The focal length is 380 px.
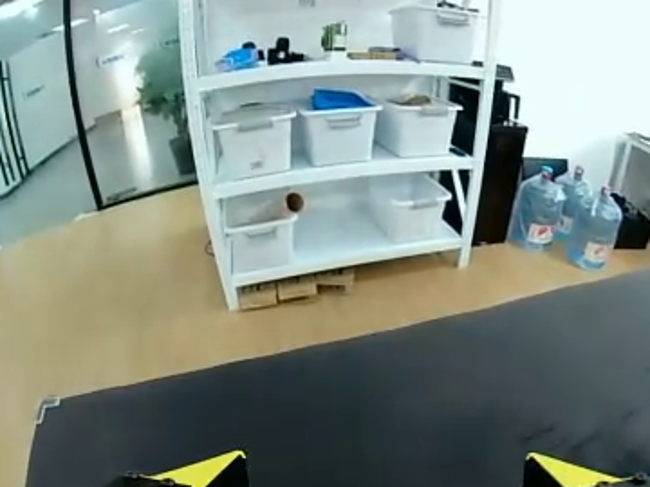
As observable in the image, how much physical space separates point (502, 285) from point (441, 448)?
1561 mm

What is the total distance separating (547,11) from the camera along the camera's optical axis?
64.76 inches

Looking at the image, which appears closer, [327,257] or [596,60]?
[327,257]

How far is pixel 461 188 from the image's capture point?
1.739 m

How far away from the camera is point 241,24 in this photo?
1490 millimetres

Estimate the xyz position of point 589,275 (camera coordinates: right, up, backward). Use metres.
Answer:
(1.426, -0.113, -1.708)

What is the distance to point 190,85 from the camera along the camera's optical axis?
118.1 cm

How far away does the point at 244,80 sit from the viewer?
1253mm

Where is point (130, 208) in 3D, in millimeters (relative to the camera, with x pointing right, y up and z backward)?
(-1603, 355, -2859)

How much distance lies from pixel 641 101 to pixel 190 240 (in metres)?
3.229

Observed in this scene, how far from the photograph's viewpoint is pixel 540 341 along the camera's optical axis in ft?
1.286

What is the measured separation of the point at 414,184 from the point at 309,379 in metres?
1.512

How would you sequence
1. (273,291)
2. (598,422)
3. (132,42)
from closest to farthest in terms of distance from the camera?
(598,422), (273,291), (132,42)

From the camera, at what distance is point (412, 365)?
382 mm

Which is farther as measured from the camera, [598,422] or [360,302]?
[360,302]

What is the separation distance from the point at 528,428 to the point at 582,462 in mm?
67

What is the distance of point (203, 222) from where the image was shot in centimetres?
245.0

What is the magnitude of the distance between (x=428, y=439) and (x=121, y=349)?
1582 millimetres

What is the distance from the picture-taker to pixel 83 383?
1320 millimetres

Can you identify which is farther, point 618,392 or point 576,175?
point 576,175

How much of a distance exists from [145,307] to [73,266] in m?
0.951

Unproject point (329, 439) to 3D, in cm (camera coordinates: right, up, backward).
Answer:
(0.0, -17.6, -31.2)

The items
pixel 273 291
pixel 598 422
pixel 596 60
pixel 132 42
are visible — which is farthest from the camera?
pixel 132 42
